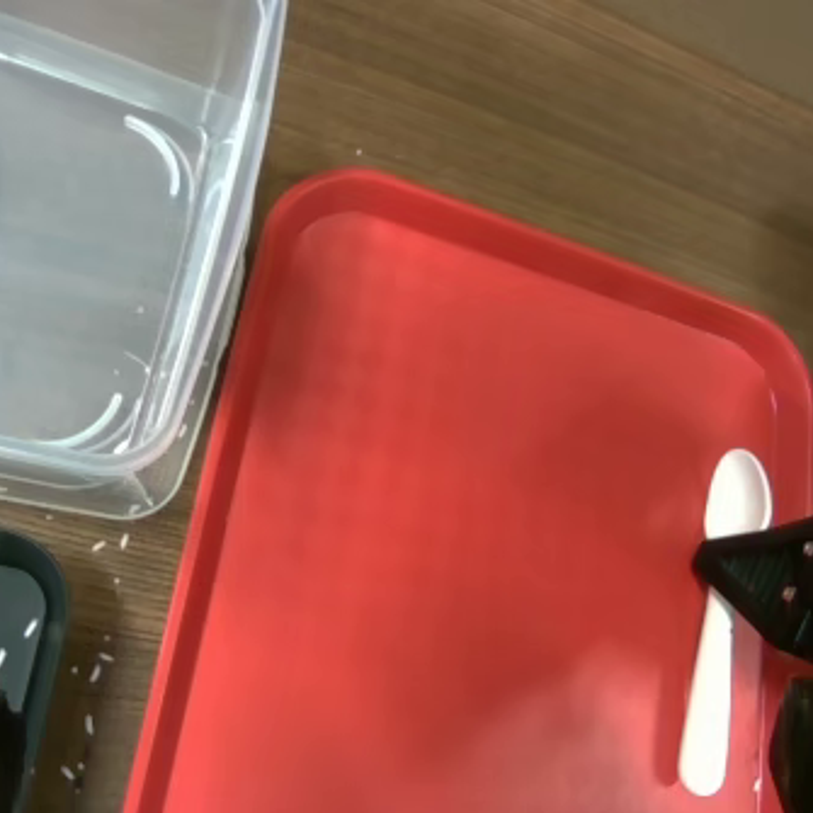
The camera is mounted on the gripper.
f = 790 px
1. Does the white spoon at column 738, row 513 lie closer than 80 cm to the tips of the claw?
yes
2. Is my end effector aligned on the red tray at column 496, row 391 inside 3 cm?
no
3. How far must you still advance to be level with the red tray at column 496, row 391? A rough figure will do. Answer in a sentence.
Only counting the approach direction, the red tray at column 496, row 391 is forward of the fingertip plane by 27 cm.
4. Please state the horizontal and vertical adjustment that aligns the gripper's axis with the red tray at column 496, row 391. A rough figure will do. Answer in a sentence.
To line the gripper up with the red tray at column 496, row 391 in its own frame, it should move 5 cm right and 7 cm down.
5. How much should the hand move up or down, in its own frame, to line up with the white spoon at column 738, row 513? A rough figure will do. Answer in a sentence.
For the arm to point straight at the white spoon at column 738, row 513, its up/down shift in gripper coordinates is 13 cm down.
